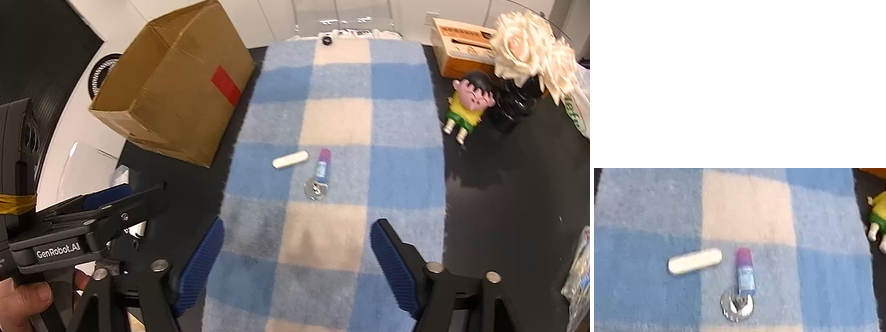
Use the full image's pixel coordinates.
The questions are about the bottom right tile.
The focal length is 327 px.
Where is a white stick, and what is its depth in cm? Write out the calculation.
Position in the image: (695, 260)
Endpoints: (667, 268), (722, 254)
Size in the image = sqrt((722 - 667)**2 + (268 - 254)**2) = 57 px
Real size ~ 6.4 cm
Distance from the camera = focal length * real size / size in the image = 327 * 6.4 / 57 = 36.7 cm
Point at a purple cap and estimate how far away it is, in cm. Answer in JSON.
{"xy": [744, 257], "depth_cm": 37.5}
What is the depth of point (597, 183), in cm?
36.1
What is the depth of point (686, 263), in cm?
35.2
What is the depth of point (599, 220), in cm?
34.6
